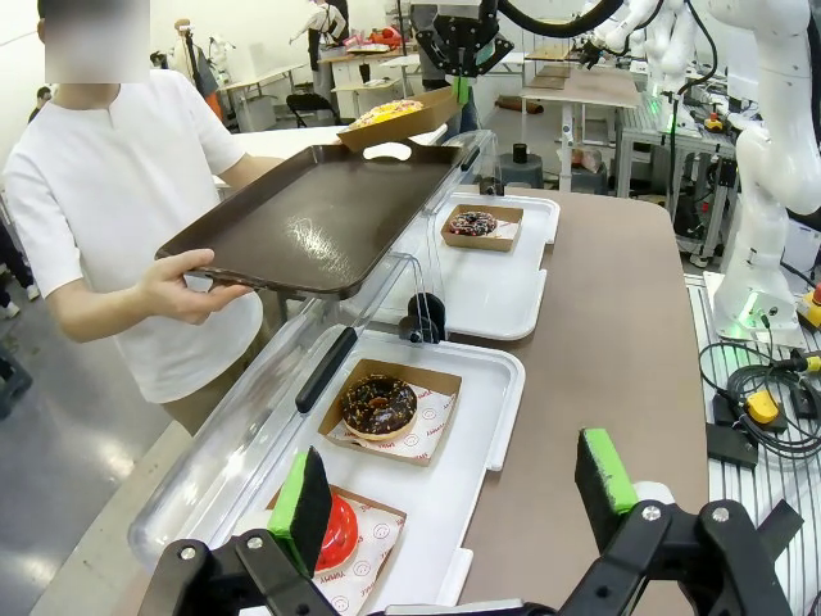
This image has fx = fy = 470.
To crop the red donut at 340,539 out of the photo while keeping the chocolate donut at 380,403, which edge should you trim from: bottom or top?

Bottom.

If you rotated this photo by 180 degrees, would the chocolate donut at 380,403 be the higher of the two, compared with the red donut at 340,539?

No.

